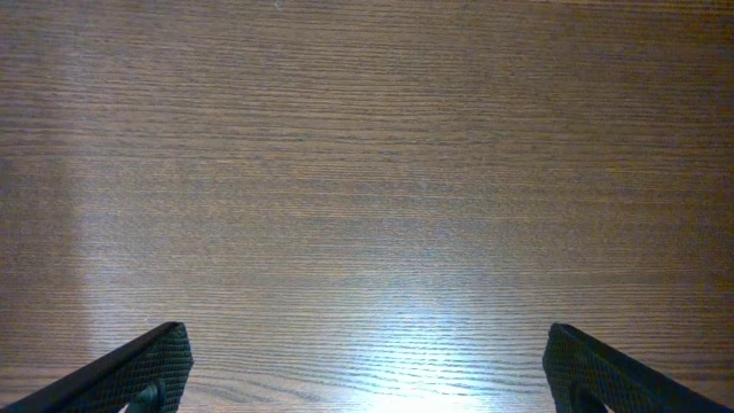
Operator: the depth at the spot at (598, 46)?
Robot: 24.3 centimeters
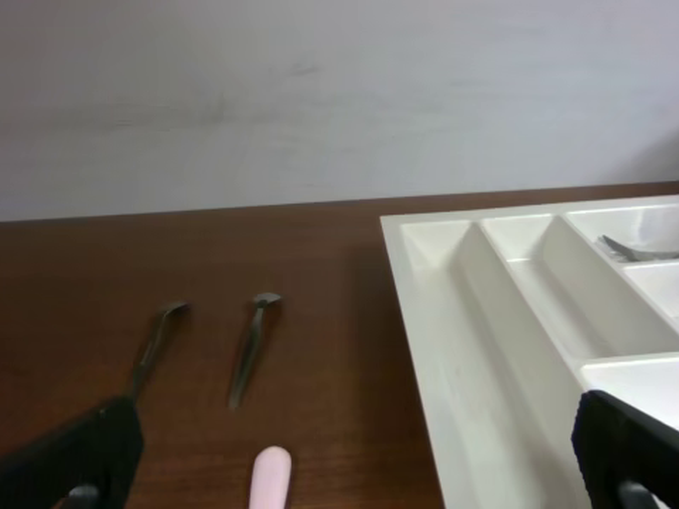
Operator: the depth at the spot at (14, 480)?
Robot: 6.5 centimeters
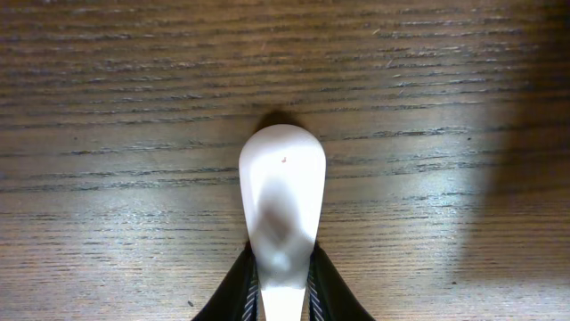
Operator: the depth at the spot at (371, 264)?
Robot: 9.8 centimeters
